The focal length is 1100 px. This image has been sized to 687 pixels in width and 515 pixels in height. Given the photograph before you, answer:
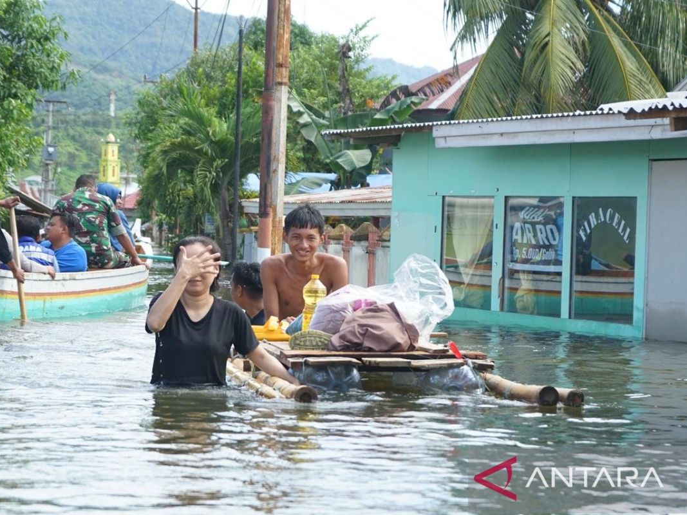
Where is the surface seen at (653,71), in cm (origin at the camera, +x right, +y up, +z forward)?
(685, 411, 2432)

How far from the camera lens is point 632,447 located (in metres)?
6.73

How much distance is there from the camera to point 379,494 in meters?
5.35

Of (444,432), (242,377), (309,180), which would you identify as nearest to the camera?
(444,432)

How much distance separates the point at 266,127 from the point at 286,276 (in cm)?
883

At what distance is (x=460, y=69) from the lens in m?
46.4

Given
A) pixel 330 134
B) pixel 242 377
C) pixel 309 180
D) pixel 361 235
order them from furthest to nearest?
pixel 309 180 → pixel 361 235 → pixel 330 134 → pixel 242 377

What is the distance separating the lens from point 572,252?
16.5m

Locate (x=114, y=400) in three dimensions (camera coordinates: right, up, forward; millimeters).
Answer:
(-1707, -1062, 8214)

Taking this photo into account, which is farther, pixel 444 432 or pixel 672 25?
pixel 672 25

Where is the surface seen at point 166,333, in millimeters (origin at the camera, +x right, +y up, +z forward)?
(-1174, -506, 7308)

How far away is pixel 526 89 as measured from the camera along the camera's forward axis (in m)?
24.4

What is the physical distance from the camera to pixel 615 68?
925 inches

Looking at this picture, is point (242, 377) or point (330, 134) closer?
point (242, 377)

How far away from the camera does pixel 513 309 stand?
58.0 ft

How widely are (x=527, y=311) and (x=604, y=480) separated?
38.6 feet

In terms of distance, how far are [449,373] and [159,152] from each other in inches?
1091

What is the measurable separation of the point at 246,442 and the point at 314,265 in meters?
3.48

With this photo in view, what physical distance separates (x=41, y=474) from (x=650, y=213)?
37.7 ft

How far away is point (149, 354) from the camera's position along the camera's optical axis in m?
12.0

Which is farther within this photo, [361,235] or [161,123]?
[161,123]

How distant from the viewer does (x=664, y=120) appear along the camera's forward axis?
562 inches

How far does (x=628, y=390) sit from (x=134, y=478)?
18.2 feet
